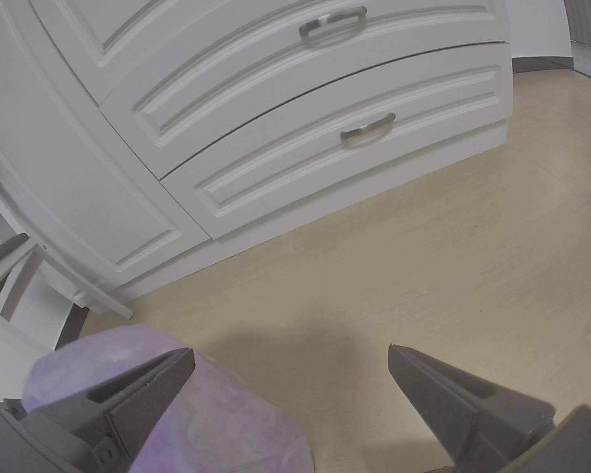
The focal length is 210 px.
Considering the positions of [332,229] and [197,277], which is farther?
[197,277]

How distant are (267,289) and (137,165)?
0.362m

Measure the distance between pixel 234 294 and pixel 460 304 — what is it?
42.6 centimetres

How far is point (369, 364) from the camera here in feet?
0.834

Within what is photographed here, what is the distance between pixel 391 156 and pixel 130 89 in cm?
49.3

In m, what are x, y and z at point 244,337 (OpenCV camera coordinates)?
(-0.097, 0.190, 0.369)

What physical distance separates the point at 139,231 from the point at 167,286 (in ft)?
0.760

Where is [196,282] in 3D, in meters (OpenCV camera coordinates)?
(-0.273, 0.127, 0.542)

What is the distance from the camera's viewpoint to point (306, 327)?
1.094 ft

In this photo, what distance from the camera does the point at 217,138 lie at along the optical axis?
0.336 metres

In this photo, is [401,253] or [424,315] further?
[401,253]

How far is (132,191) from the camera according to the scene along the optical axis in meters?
0.367

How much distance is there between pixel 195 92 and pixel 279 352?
0.443 meters

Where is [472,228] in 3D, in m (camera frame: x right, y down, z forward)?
(0.317, -0.017, 0.314)

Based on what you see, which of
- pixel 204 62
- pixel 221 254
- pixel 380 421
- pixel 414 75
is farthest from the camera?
pixel 221 254

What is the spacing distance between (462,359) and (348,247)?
0.888 ft

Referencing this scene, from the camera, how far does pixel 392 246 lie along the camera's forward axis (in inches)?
14.48

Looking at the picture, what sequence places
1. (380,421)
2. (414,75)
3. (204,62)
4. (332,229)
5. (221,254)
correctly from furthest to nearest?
(221,254) → (332,229) → (414,75) → (204,62) → (380,421)

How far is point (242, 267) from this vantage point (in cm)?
50.1

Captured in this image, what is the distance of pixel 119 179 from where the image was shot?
13.59 inches

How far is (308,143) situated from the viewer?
0.365 metres

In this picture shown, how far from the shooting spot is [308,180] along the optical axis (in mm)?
414

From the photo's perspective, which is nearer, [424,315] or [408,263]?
[424,315]
